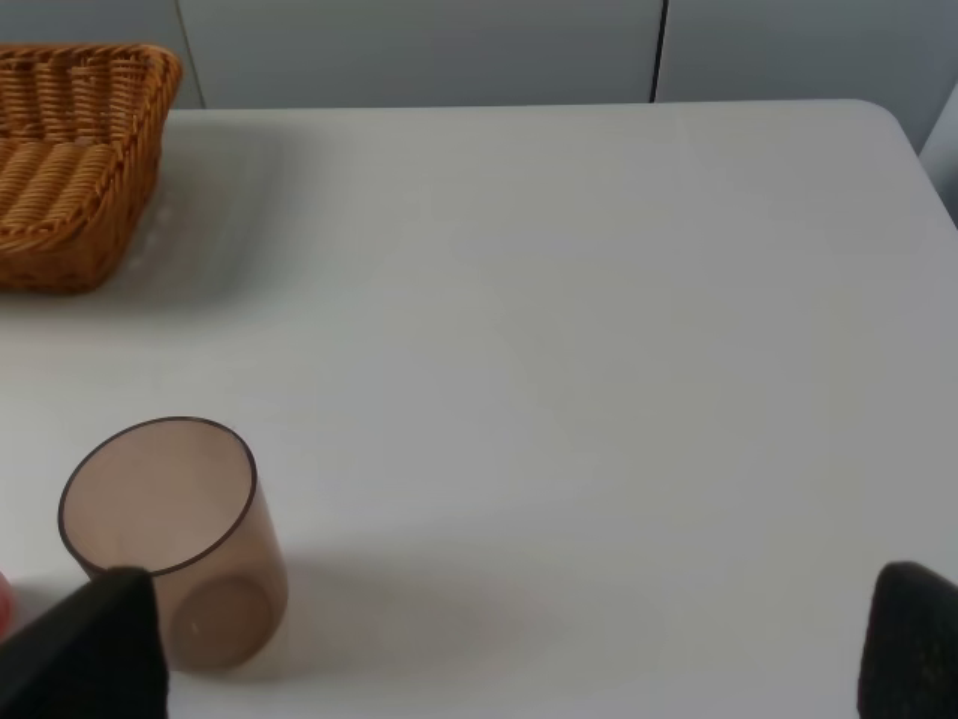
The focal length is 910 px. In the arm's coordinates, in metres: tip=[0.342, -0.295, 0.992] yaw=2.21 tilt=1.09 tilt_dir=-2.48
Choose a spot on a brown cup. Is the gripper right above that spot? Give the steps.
Brown cup: at (172, 538)
Going straight down, the gripper lands: below the picture
Error right in the picture: about -0.133 m
Error up in the picture: about 0.139 m
Picture right, in the arm's axes = (cos(yaw), sin(yaw)) = (cos(2.21), sin(2.21)) = (-0.597, 0.803)
Picture up, in the arm's axes = (-sin(yaw), cos(yaw)) = (-0.803, -0.597)
Move = error right * picture right + error up * picture up = -0.133 * (-0.597, 0.803) + 0.139 * (-0.803, -0.597) = (-0.032, -0.190) m
Goal = tip + move = (0.342, -0.295) + (-0.032, -0.190) = (0.310, -0.485) m
Length of the move = sqrt((-0.032)^2 + (-0.190)^2) = 0.193 m
Lined up (within 0.02 m)? 0.193 >= 0.02, so no
